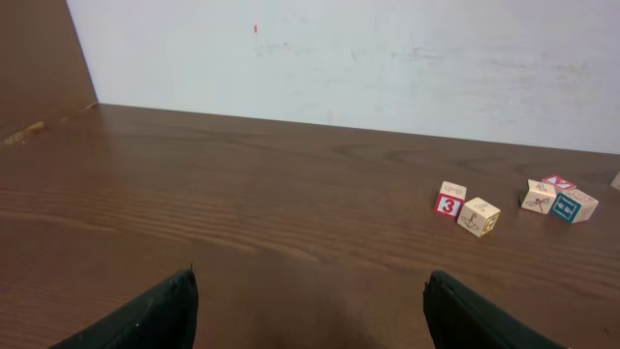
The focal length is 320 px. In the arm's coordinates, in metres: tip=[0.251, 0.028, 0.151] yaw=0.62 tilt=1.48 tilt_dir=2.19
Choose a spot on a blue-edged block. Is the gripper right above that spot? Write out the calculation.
Blue-edged block: pixel (565, 208)
Spot straight below the gripper: below the image
Offset right in the image: about 0.322 m
Offset up in the image: about 0.246 m
Image right, in the arm's axes = (cos(yaw), sin(yaw)) = (cos(0.62), sin(0.62)) = (0.814, 0.581)
Image up, in the arm's axes = (-sin(yaw), cos(yaw)) = (-0.581, 0.814)
Move = offset right * image right + offset up * image up = 0.322 * (0.814, 0.581) + 0.246 * (-0.581, 0.814) = (0.119, 0.387) m
Target = tip + move = (0.251, 0.028) + (0.119, 0.387) = (0.370, 0.415) m
Distance to move = sqrt(0.119^2 + 0.387^2) = 0.405 m
Lined up (within 0.02 m)? 0.405 >= 0.02, so no
